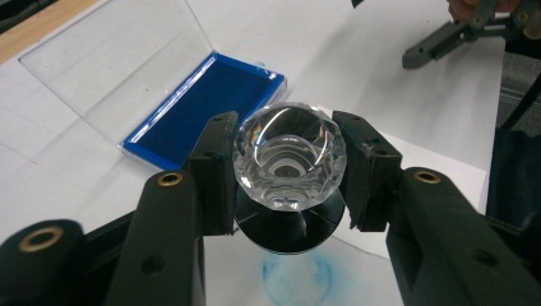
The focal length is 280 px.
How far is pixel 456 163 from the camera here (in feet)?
0.73

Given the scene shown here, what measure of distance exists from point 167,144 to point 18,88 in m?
0.20

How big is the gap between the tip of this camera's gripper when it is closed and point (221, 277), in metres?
0.12

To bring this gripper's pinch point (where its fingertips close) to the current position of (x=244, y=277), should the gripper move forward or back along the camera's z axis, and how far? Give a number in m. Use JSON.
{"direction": "forward", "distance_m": 0.075}

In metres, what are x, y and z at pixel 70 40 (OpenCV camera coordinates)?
(-0.140, -0.080, 0.193)

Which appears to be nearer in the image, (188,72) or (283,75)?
(283,75)

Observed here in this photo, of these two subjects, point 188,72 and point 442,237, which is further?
point 188,72

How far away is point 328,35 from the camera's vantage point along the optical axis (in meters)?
0.32

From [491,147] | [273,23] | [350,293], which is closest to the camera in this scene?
[350,293]

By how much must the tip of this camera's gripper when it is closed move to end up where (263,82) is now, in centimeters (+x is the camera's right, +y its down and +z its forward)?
(-1.2, -6.3, 15.4)

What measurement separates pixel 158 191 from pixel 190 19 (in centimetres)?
25.0

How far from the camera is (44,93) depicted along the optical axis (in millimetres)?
285

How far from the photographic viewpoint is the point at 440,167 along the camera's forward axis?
0.22m

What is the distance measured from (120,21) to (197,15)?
0.506 ft

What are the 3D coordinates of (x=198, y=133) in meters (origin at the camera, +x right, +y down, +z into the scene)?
(-0.060, -0.017, 0.231)

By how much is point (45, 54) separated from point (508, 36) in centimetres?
31.1

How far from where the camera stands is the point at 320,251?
0.622ft

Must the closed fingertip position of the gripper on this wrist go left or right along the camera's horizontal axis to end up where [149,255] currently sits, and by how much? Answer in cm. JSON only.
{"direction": "left", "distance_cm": 2.8}

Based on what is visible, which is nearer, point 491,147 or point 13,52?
point 491,147

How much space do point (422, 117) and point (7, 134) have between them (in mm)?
384

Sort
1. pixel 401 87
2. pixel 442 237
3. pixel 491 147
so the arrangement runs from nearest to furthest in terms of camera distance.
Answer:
pixel 442 237, pixel 491 147, pixel 401 87

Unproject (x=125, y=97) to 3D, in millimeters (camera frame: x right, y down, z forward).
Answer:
(-146, -56, 277)

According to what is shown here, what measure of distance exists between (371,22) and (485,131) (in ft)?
0.59

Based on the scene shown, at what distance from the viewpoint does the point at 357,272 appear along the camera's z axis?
0.596 ft

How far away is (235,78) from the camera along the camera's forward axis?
0.873ft

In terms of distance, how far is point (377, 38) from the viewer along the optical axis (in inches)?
12.35

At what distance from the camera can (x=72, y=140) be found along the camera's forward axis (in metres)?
0.25
